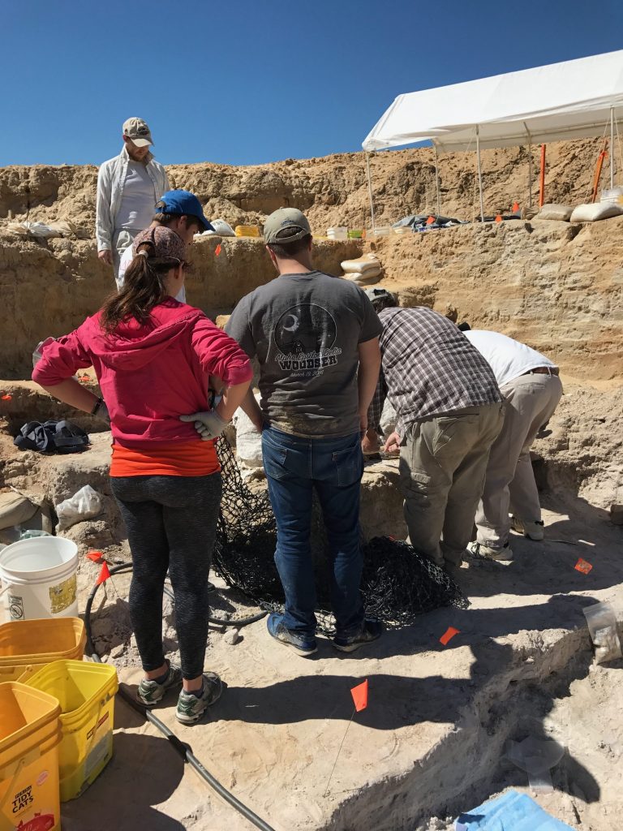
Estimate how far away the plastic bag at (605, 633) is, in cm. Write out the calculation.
Opposite edges: (597, 603), (612, 661)
Physical size ≈ 34.0 cm
Size in the image = √((612 - 597)² + (661 - 603)²) = 60 px
Focal length ≈ 610 px
Distance from the camera = focal length × physical size / size in the image = 610 × 34.0 / 60 = 345.7 cm
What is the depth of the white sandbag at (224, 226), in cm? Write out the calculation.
Opposite edges: (210, 222), (235, 235)
Physical size ≈ 40.8 cm
Size in the image = √((235 - 210)² + (235 - 222)²) = 28 px
Distance from the camera = focal length × physical size / size in the image = 610 × 40.8 / 28 = 888.9 cm
